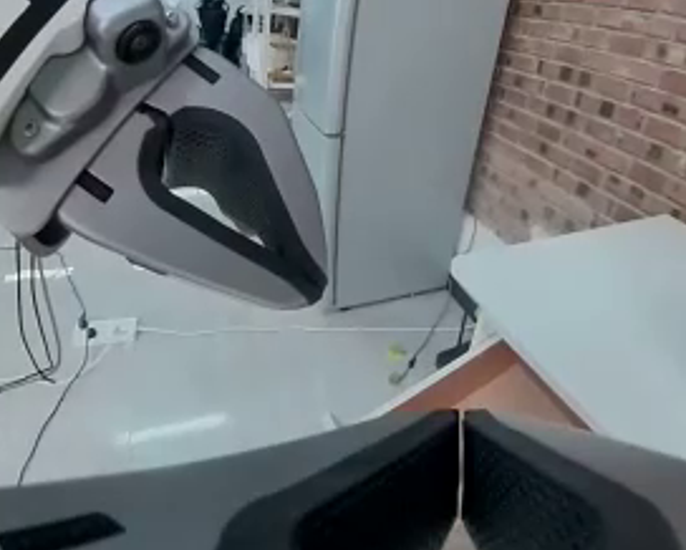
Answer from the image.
[request] Is pixel [208, 160] nearer to the camera than the drawer at [505, 389], or the other way round?
A. pixel [208, 160]
B. the drawer at [505, 389]
[reply] A. pixel [208, 160]
[request] Tell me the distance between the camera and pixel [389, 245].
A. 64.9 cm
B. 297.1 cm
C. 138.8 cm
[reply] C. 138.8 cm
[request] Tell me the distance between the camera and pixel [157, 341].
A. 265.4 cm
B. 67.6 cm
C. 34.1 cm
D. 133.9 cm
[reply] D. 133.9 cm
[request] Which would the camera see as farther away: pixel [493, 34] or pixel [679, 51]?
A. pixel [493, 34]
B. pixel [679, 51]
[reply] A. pixel [493, 34]
[request] Distance of pixel [588, 127] from the lens?
A. 83.6 cm
B. 267.4 cm
C. 149.5 cm
D. 46.7 cm
[reply] A. 83.6 cm
[request] How far is pixel [528, 34] from where the picture was taken?
A. 179.9 cm
B. 52.7 cm
C. 332.5 cm
D. 97.3 cm
[reply] D. 97.3 cm
